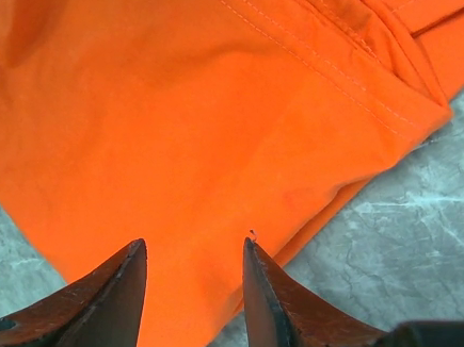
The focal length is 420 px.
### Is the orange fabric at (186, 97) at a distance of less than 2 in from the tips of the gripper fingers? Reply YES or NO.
NO

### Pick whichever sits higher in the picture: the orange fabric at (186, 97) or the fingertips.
the orange fabric at (186, 97)

